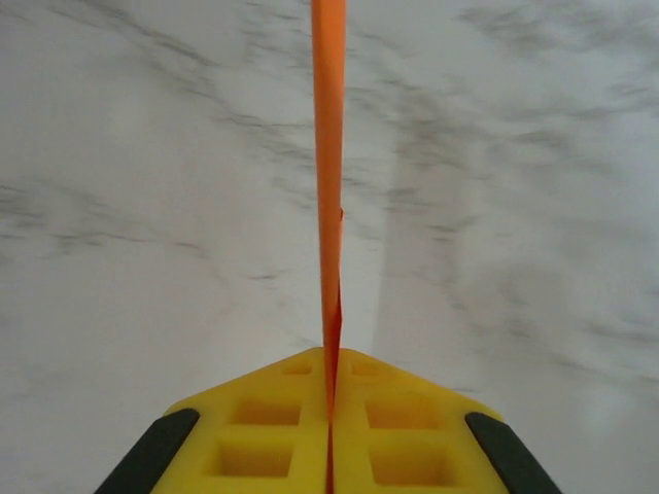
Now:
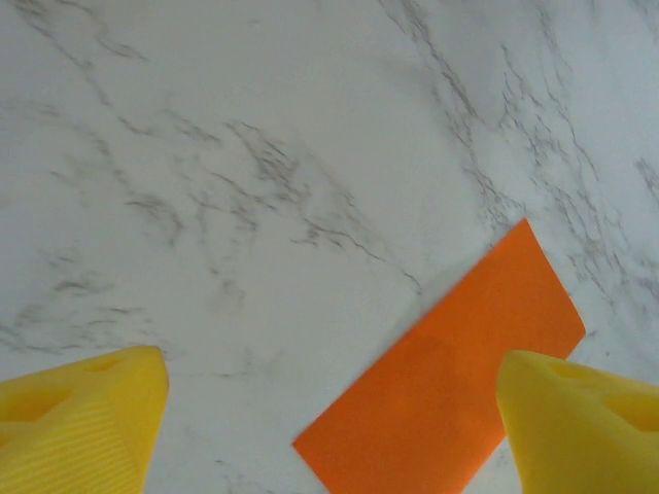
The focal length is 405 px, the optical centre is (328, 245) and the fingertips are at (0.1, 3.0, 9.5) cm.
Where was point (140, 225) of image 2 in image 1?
out of view
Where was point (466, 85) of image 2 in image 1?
[192, 42]
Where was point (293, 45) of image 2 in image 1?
out of view
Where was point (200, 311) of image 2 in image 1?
out of view
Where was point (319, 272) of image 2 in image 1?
[82, 275]
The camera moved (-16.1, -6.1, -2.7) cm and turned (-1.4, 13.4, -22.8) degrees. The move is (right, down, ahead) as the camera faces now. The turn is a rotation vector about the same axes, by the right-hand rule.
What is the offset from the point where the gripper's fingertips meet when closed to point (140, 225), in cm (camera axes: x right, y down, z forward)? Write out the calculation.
In image 1: out of view, so can't triangulate
Estimated depth ≈ 16.7 cm
Right of the camera = (x − centre x) × depth / focal length = (140 − 328) × 16.7 / 405 = -7.8 cm
Down from the camera = (y − centre y) × depth / focal length = (225 − 245) × 16.7 / 405 = -0.8 cm
Offset = (right, down, depth) − fingertips = (-7.8, -0.8, 16.7) − (0.1, 3.0, 9.5) = (-7.9, -3.8, 7.2) cm
Would the fingertips close on that exact spot? no
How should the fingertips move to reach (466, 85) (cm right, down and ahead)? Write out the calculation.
In image 1: (192, 42)
Lens distortion: small
Without the rotation = (192, 42) rotated by (1.4, -13.4, 22.8) degrees = (182, -50)
Shift in x = 182 − 466 = -284 px
Pixels from centre = 182 − 328 = -146 px
Depth = (focal length × move right − pixels from centre × move ahead) / shift = (405 × (-16.1) − (-146) × (-2.7)) / (-284) = (-6520.5 − 394.2) / (-284) = -6914.7 / (-284) = 24.3 cm
Right of the camera ≈ 8.4 cm
Down from the camera ≈ -9.7 cm
Offset = (right, down, depth) − fingertips = (8.4, -9.7, 24.3) − (0.1, 3.0, 9.5) = (8.3, -12.7, 14.8) cm
Would the fingertips close on that exact spot? no
